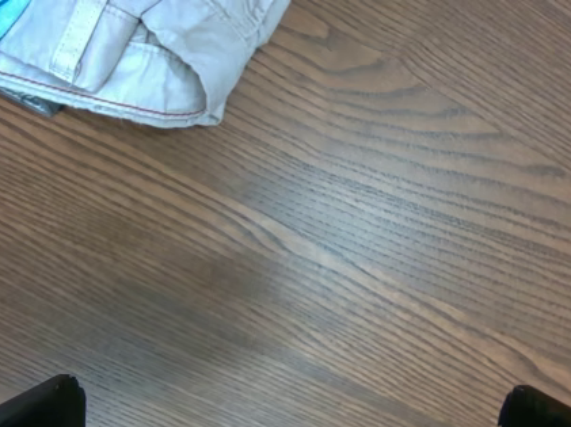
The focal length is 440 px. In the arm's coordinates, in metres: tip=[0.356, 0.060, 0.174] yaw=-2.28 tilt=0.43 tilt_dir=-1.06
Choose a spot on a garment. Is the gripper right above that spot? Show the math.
Garment: at (139, 60)
Spot straight below the gripper: (249, 283)
Error right in the image ≈ -0.056 m
Error up in the image ≈ 0.117 m
Image right, in the arm's axes = (cos(yaw), sin(yaw)) = (cos(-2.28), sin(-2.28)) = (-0.651, -0.759)
Image up, in the arm's axes = (-sin(yaw), cos(yaw)) = (0.759, -0.651)
Move = error right * image right + error up * image up = -0.056 * (-0.651, -0.759) + 0.117 * (0.759, -0.651) = (0.125, -0.034) m
Target = tip + move = (0.356, 0.060) + (0.125, -0.034) = (0.481, 0.026) m
Length of the move = sqrt(0.125^2 + (-0.034)^2) = 0.130 m
Lined up (within 0.02 m)? 0.130 >= 0.02, so no
